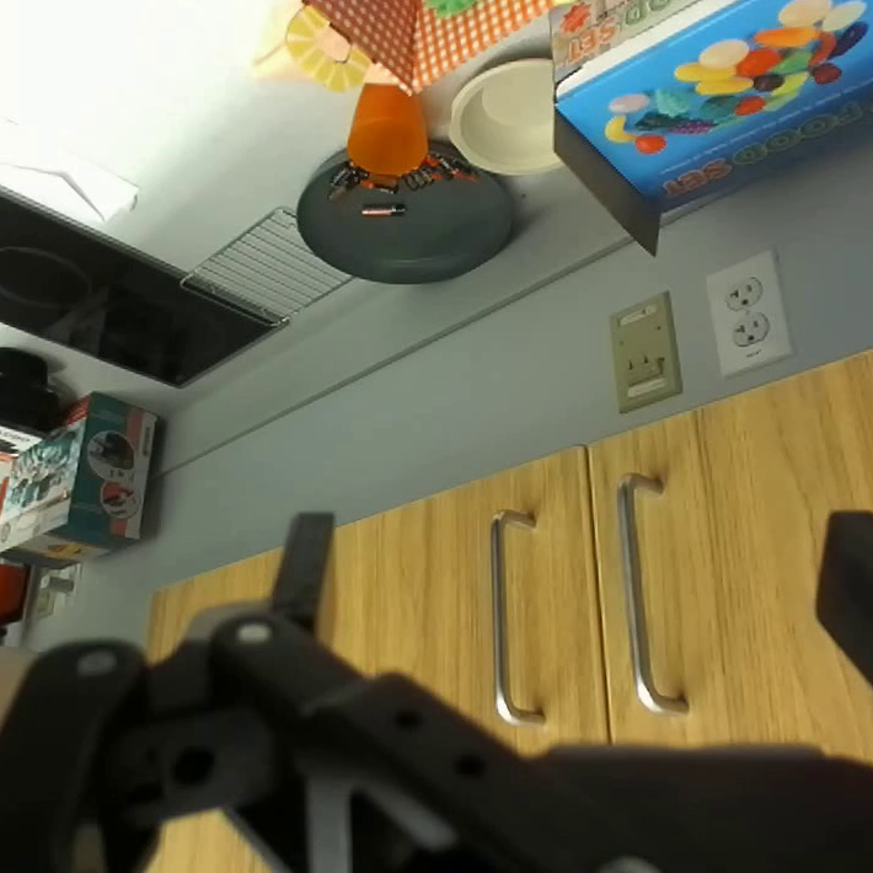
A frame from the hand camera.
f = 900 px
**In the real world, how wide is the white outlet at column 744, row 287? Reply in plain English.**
Best guess: 6 centimeters.

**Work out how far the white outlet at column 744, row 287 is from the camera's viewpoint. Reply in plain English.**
Close to 86 centimeters.

